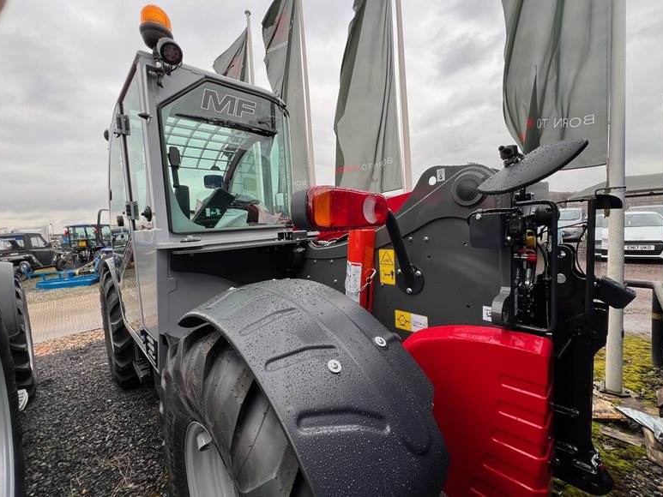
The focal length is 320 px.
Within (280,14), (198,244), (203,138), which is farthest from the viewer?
(280,14)

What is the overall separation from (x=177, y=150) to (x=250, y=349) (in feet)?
5.16

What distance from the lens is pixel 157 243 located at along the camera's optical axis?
5.91ft

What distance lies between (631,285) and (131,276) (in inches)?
156

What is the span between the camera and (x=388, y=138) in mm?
6095

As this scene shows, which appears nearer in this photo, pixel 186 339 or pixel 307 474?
pixel 307 474

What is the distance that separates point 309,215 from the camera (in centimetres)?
89

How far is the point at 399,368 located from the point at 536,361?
0.42 metres

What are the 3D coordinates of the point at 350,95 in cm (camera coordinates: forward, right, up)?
(636, 38, 308)

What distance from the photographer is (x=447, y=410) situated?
1163 millimetres

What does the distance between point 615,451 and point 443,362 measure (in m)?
2.00

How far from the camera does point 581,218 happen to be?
1.30 m

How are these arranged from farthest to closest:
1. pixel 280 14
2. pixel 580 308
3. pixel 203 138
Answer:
pixel 280 14, pixel 203 138, pixel 580 308

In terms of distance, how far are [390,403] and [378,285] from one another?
2.46 feet

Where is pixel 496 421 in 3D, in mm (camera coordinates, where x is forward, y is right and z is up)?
(1052, 547, -575)

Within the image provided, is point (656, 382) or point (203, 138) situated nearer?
point (203, 138)

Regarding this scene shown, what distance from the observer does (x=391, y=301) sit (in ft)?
4.89

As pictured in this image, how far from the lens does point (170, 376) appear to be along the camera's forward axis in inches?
48.3

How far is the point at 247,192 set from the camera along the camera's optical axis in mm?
2374

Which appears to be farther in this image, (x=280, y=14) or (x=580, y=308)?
(x=280, y=14)

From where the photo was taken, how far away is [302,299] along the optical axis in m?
1.05

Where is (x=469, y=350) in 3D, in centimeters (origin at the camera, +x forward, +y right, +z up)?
(108, 47, -35)

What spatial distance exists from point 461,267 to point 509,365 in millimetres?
374
